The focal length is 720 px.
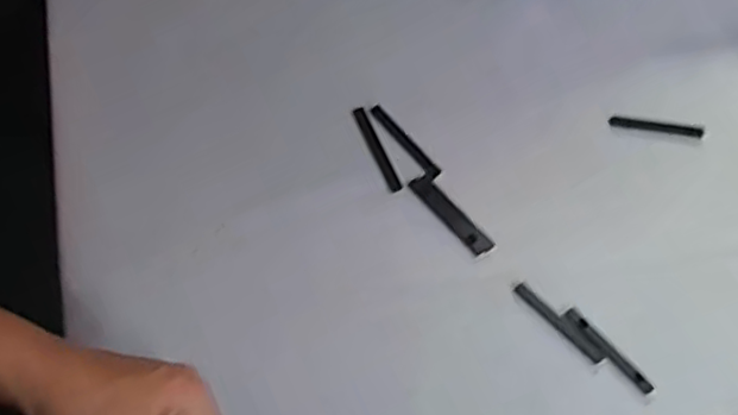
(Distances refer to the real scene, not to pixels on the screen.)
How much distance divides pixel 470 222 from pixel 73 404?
1.081 feet

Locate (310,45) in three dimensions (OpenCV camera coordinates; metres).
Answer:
(-0.052, -0.140, 0.606)

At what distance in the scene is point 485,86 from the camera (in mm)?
610

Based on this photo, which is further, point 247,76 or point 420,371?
point 247,76

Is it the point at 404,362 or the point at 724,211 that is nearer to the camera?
the point at 404,362

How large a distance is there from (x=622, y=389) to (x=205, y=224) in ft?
1.069

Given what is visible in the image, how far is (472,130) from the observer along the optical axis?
60.0 centimetres

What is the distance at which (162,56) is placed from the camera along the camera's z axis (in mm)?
586

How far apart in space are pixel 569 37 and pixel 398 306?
285 mm

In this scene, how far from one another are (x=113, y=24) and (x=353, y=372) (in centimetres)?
34.7

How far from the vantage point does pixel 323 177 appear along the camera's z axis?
0.562 meters

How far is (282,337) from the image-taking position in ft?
1.739

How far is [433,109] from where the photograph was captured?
598 mm

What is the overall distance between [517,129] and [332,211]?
0.173 meters

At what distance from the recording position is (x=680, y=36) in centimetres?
66.3

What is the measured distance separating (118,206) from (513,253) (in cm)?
30.6

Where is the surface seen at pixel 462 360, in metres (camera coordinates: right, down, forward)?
(0.064, 0.108, 0.544)

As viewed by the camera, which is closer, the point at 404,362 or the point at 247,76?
the point at 404,362

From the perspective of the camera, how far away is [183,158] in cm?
55.6

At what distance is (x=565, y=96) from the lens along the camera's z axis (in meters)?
0.625

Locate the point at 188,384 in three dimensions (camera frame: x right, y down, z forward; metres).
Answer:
(-0.094, 0.090, 0.370)
